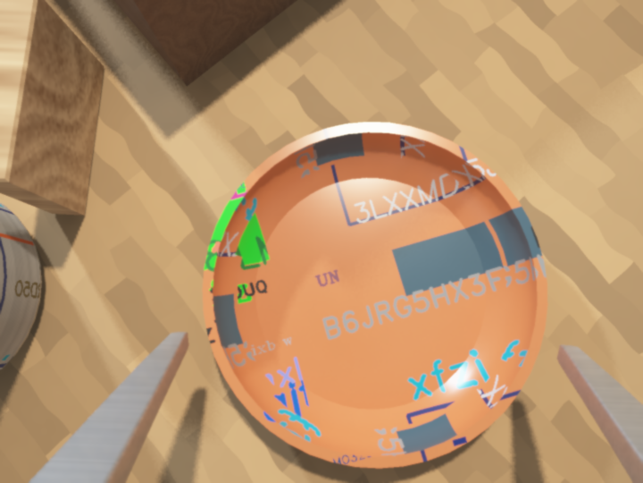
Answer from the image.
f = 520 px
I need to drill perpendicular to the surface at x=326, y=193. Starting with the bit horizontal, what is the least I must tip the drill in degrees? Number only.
90
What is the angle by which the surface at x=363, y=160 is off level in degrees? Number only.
45
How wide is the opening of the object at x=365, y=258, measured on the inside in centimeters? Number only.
10.0
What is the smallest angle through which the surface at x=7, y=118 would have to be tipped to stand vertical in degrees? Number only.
90
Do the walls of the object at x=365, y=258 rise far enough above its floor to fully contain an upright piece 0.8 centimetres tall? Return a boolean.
True
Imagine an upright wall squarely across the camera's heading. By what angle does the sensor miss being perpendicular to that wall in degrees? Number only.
9
